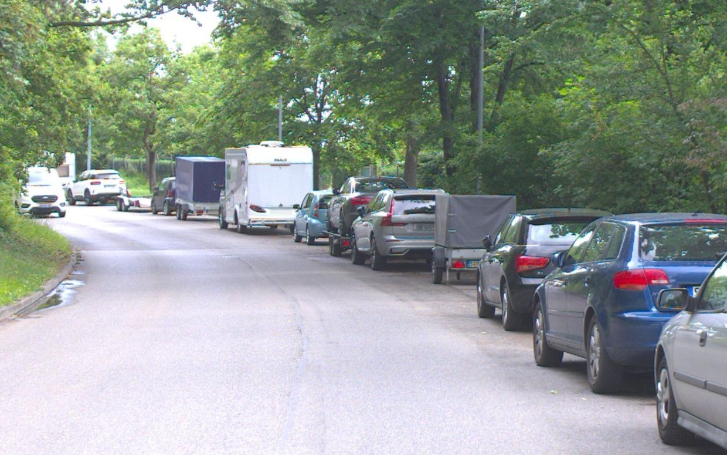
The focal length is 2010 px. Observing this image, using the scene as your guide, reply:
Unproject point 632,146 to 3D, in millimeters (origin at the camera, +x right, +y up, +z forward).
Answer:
(4140, 1234, 30785)

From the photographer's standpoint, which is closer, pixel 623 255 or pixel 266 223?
pixel 623 255

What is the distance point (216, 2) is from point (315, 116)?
108ft

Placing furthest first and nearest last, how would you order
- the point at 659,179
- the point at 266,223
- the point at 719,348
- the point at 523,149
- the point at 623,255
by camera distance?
the point at 266,223, the point at 523,149, the point at 659,179, the point at 623,255, the point at 719,348

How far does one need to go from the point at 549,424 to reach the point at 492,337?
8595 millimetres

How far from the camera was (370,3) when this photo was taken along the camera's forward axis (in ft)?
143

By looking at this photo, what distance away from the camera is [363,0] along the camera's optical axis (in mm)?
44803

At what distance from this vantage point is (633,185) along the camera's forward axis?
31092 millimetres

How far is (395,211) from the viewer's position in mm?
40239

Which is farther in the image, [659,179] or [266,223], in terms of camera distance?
[266,223]

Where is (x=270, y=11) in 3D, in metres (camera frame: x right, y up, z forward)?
(-1.91, 4.42, 41.47)

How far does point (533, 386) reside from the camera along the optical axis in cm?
1694

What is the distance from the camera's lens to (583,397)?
1589 cm

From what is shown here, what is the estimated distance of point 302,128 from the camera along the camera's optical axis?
2977 inches

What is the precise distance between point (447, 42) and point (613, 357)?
2955 centimetres

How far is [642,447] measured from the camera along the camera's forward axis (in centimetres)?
1282

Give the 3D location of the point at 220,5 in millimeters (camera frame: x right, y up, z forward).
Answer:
(-3170, 4890, 44690)

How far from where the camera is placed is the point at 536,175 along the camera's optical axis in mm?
40355

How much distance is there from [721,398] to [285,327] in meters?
13.3

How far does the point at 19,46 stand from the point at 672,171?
953cm

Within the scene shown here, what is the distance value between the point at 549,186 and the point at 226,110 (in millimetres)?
39153

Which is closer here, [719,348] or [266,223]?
[719,348]

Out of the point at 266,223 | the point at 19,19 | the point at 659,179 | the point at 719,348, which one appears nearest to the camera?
the point at 719,348
